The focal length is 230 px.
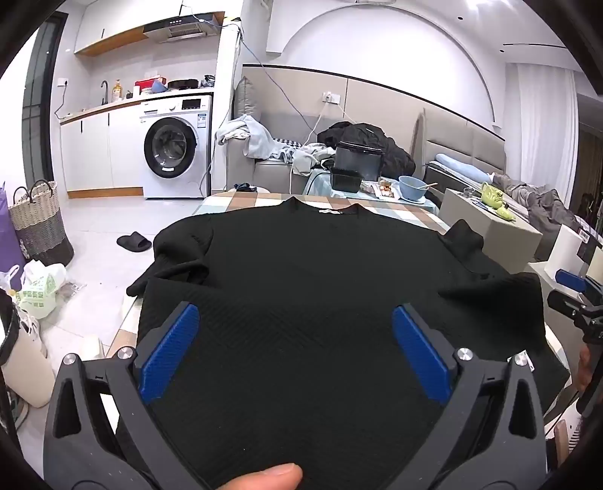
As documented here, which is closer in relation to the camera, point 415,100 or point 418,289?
point 418,289

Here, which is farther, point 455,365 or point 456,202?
point 456,202

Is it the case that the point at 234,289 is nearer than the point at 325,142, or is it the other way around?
the point at 234,289

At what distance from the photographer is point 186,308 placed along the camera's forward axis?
0.105 metres

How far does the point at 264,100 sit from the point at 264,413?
9.325ft

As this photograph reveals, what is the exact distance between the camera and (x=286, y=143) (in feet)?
6.303

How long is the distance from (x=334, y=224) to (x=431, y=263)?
0.834ft

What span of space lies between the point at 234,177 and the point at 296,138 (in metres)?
1.179

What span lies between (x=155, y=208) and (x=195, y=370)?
1969 millimetres

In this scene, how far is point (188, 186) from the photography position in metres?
1.903

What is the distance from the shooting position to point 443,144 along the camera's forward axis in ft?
9.215

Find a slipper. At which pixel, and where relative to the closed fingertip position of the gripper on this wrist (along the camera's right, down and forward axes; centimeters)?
[134, 242], offset (-101.6, -1.6, 111.1)

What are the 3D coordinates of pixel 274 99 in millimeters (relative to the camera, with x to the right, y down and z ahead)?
(-216, -1649, 2375)

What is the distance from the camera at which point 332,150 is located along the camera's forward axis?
5.435ft

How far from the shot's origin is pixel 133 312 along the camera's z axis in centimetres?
26.1

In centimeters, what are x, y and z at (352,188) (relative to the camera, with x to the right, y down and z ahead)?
(31.0, -26.2, 114.4)

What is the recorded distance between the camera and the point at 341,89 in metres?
2.459

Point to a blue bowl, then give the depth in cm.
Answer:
(413, 187), 115.1 cm

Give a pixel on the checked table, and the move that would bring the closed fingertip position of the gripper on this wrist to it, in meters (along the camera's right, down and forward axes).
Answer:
(241, 200), offset (-0.157, -0.156, 0.569)

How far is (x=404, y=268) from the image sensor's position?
42.5 centimetres
